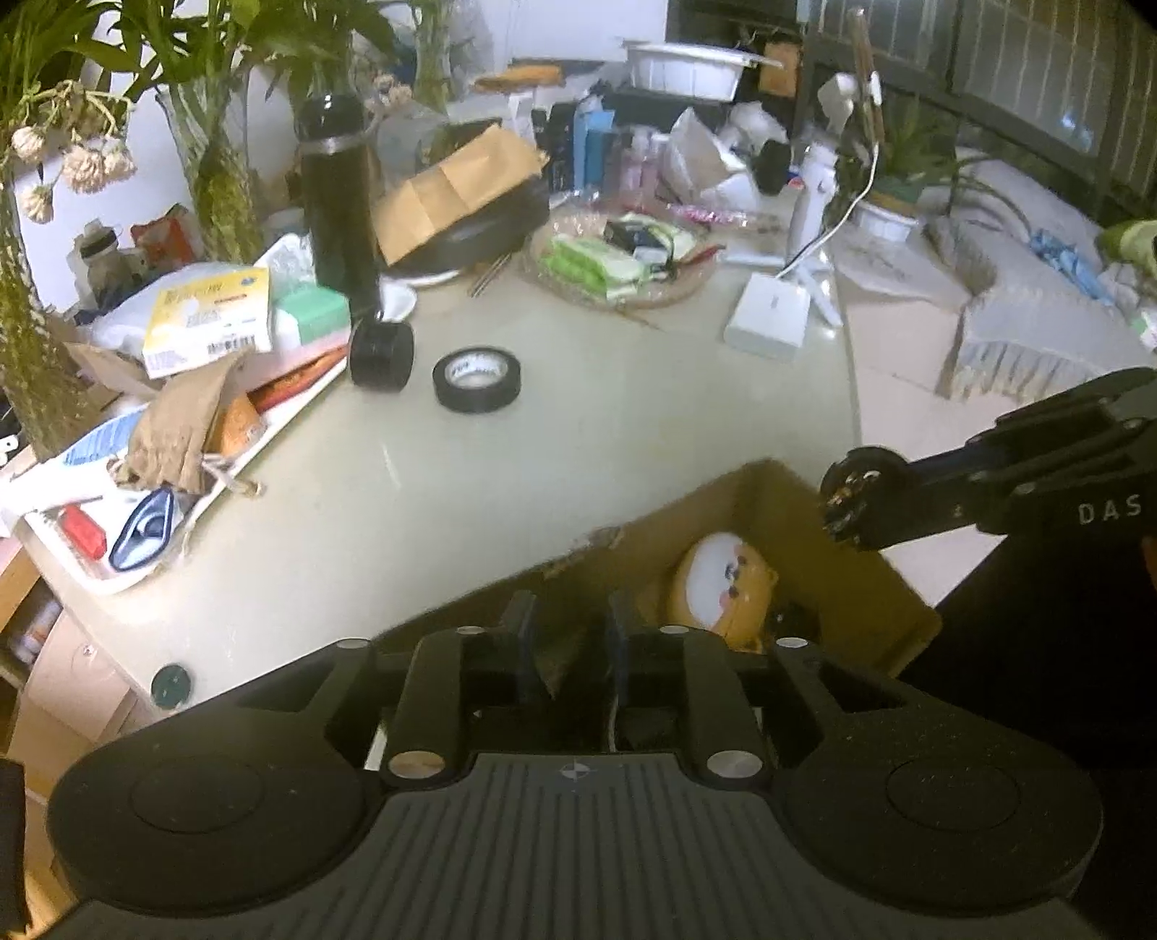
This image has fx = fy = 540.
For the slowest grab of the cardboard box at pixel (873, 621), should the gripper parked at the left or right edge of the picture be used?
Answer:
Left
Is it true that the part of the cluttered white tray at pixel (279, 419) is anywhere but the right half of the image?
Answer:
Yes
